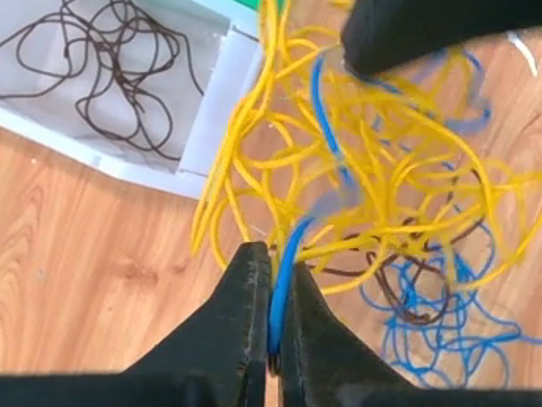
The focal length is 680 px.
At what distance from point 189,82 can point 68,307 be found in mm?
184

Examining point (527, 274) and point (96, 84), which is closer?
point (527, 274)

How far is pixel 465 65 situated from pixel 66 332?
33.0 centimetres

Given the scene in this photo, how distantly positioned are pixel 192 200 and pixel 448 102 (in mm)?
180

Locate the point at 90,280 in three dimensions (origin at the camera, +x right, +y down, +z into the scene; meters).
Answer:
(-0.129, 0.055, 0.487)

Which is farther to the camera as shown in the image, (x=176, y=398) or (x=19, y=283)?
(x=19, y=283)

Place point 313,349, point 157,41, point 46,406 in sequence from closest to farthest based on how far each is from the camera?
1. point 46,406
2. point 313,349
3. point 157,41

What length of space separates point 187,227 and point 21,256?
0.136m

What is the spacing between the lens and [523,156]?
0.400 metres

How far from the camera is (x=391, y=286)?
42.2cm

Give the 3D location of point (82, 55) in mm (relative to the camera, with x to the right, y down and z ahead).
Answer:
(-133, -104, 475)

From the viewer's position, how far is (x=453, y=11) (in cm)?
13.8

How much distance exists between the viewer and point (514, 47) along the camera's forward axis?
0.401m

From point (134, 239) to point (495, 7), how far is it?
373 mm

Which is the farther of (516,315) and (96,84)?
(96,84)

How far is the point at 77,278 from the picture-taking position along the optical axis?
49.0 cm

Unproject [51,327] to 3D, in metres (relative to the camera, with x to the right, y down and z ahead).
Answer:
(-0.160, 0.090, 0.496)

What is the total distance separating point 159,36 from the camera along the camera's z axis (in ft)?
1.521

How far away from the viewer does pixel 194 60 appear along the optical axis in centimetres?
45.7

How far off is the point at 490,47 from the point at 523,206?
97mm

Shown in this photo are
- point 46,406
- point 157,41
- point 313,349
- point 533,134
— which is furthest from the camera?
point 157,41

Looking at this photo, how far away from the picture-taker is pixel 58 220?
0.494m

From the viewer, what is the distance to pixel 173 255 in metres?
0.468
